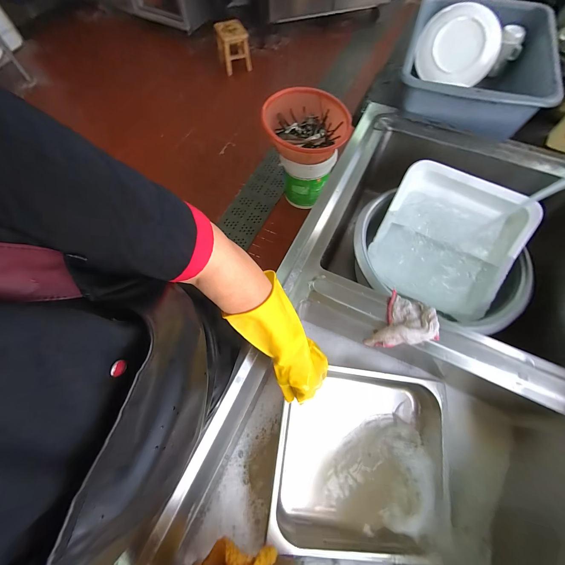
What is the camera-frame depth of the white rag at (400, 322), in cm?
48.7
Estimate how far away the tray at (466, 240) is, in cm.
65.3
